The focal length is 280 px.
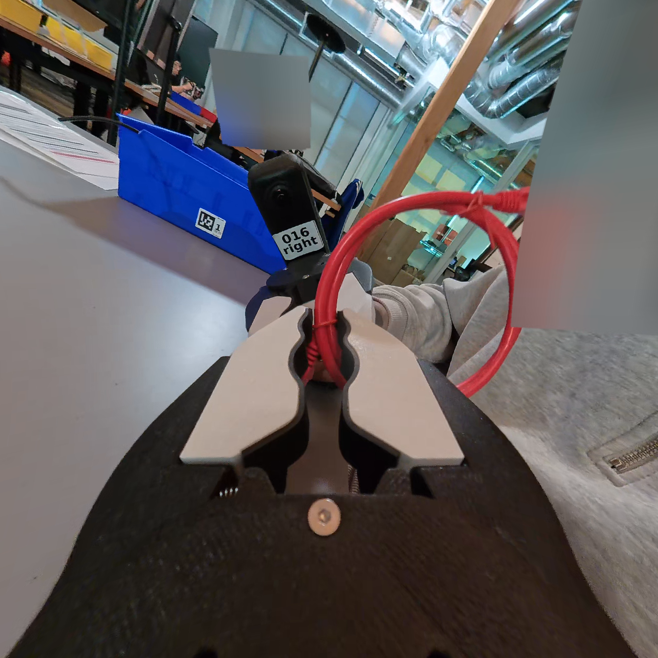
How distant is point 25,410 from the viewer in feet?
0.466

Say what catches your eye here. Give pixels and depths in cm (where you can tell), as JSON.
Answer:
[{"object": "grey table", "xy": [89, 320], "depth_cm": 20.5}, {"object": "coiled red cable", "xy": [326, 285]}, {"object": "blue bin", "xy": [171, 179], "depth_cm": 38.4}]

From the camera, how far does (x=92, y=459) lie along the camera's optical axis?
13.9cm

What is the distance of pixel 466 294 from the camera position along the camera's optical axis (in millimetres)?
372

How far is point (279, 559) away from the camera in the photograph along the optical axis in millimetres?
45

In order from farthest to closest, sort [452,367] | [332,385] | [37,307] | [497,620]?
[452,367] → [332,385] → [37,307] → [497,620]

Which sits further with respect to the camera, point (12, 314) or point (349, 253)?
point (12, 314)

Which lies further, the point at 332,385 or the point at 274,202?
the point at 332,385

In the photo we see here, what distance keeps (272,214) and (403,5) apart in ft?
16.242

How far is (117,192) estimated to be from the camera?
0.409 metres

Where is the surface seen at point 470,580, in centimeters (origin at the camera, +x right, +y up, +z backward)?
(2.2, -3.9, -4.3)

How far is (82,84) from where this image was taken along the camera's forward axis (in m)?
2.104

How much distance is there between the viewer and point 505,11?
2103mm

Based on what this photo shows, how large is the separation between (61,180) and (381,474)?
1.676 ft

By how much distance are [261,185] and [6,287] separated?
19.2 cm

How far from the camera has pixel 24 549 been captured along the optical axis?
10.6cm

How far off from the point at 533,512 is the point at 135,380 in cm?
21.5

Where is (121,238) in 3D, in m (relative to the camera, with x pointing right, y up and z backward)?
(-0.239, 0.105, -0.319)
